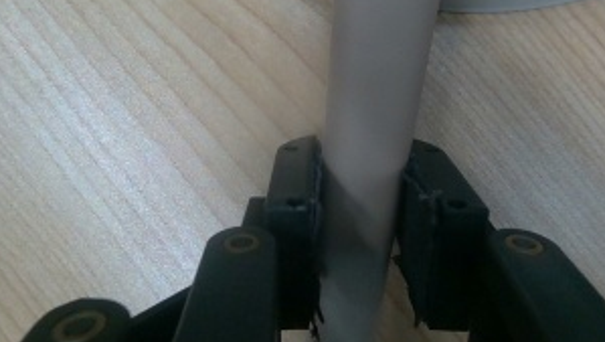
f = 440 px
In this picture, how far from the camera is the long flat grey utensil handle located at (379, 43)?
7.0 cm
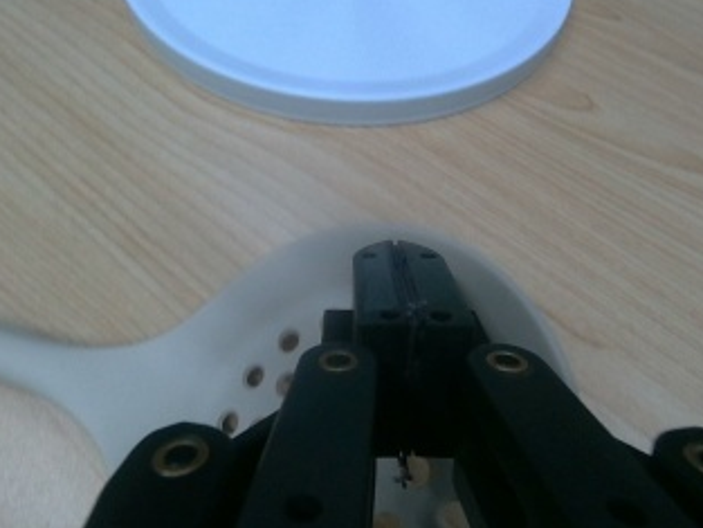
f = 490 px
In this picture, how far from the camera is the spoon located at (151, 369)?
13.8 cm
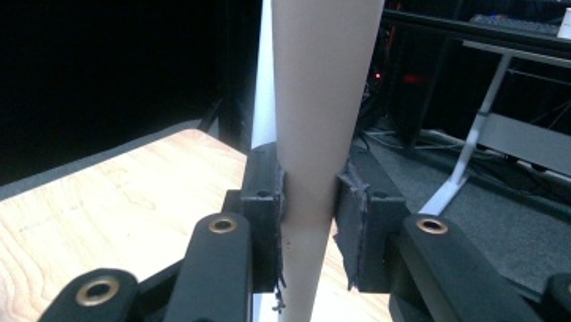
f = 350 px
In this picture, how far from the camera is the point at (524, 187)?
165.5 cm
